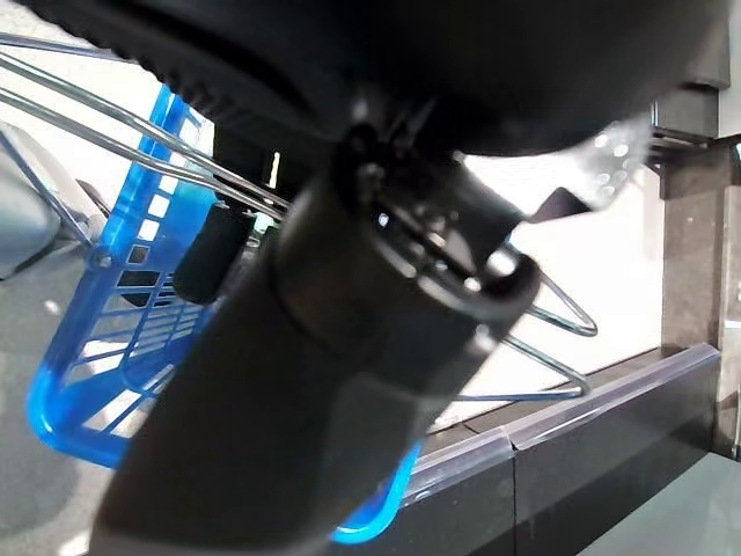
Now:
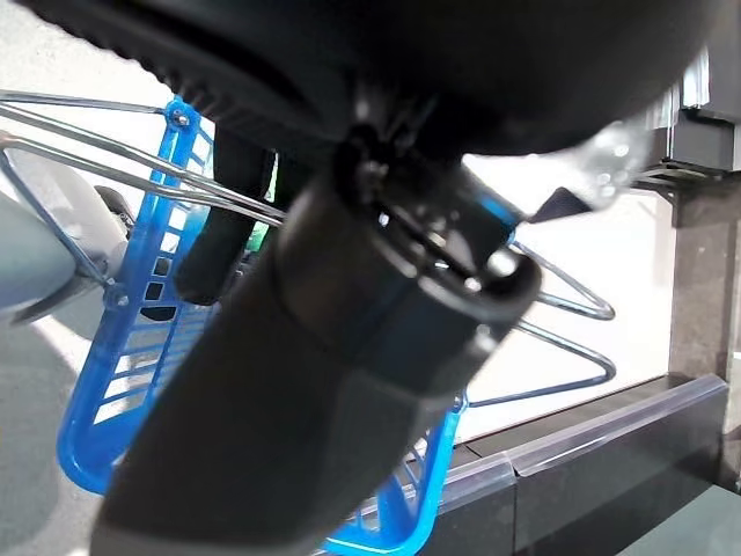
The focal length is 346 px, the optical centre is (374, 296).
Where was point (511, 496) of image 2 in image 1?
[509, 469]
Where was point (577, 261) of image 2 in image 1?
[566, 235]
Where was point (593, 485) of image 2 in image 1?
[591, 456]
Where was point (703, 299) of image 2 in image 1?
[693, 269]
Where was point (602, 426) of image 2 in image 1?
[597, 398]
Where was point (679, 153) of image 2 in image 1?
[664, 121]
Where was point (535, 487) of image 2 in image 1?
[533, 459]
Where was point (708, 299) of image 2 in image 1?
[697, 269]
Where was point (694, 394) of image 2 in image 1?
[687, 363]
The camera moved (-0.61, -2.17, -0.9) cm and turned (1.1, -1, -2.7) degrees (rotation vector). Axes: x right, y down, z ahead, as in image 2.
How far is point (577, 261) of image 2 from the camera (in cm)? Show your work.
Match in image 1: (566, 235)
Lens distortion: small
Corrected for the turn = (566, 235) rotated by (-1.1, 1, 2.7) degrees = (576, 251)
Disparity in y = 251 - 261 = -10 px
Pixels from centre = 251 - 296 = -45 px
Depth = (focal length * move down - pixels from centre * move ahead) / disparity = (346 * (-2.17) - (-45) * (-0.9)) / (-10) = (-750.82 - 40.5) / (-10) = -791.32 / (-10) = 79.1 cm
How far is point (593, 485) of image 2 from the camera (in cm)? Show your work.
Match in image 1: (591, 456)
Lens distortion: small
Corrected for the turn = (591, 456) rotated by (-1.1, 1, 2.7) degrees = (593, 476)
Disparity in y = 476 - 485 = -9 px, too small to triangulate
Estimated depth: about 65.8 cm
